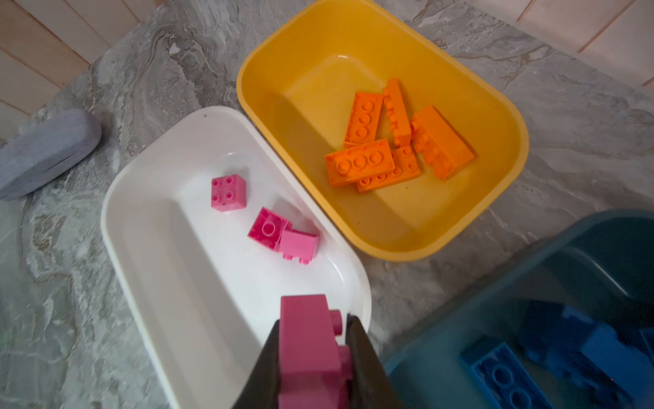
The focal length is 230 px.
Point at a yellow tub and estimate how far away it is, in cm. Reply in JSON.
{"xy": [389, 230], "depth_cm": 22.5}
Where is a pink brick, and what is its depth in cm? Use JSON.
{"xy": [307, 347], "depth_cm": 7.5}
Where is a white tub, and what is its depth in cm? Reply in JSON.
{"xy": [117, 198], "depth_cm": 21.9}
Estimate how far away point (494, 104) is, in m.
0.184
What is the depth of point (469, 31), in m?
0.277
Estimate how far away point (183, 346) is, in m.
0.192
